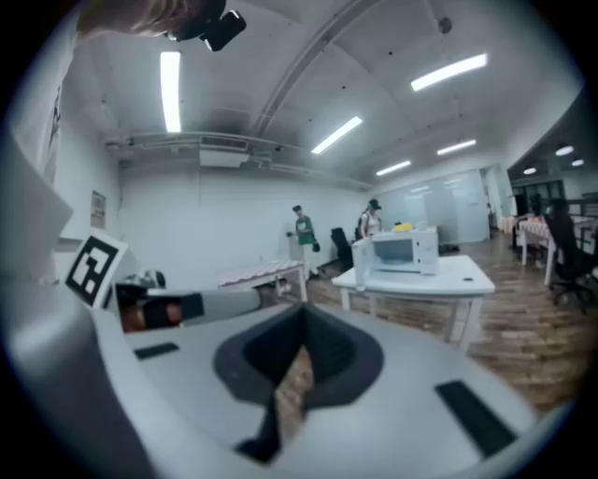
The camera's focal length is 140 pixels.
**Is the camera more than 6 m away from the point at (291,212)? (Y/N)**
N.

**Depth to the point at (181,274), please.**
2.28 m.

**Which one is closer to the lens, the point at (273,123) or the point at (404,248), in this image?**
The point at (404,248).

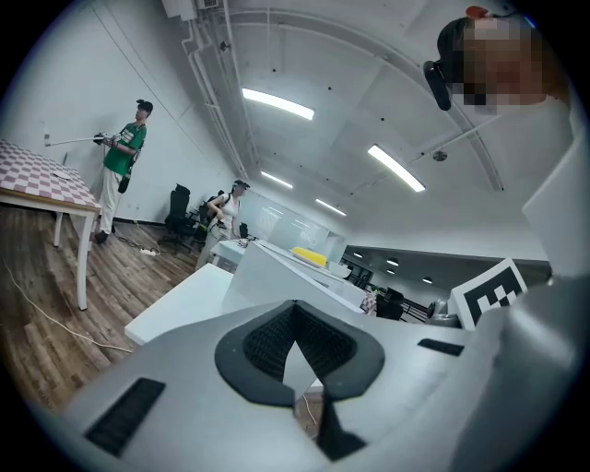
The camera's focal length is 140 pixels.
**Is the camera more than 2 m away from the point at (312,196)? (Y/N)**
Y.

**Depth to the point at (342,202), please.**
5.45 m.

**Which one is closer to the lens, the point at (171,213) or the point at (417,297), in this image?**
The point at (171,213).

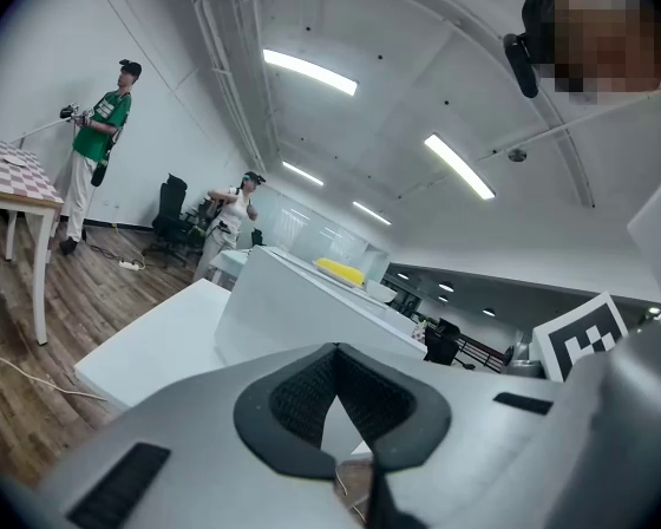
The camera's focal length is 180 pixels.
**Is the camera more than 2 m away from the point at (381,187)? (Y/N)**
Y.

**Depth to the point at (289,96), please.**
2.78 m.

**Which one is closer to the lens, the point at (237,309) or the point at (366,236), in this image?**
The point at (237,309).

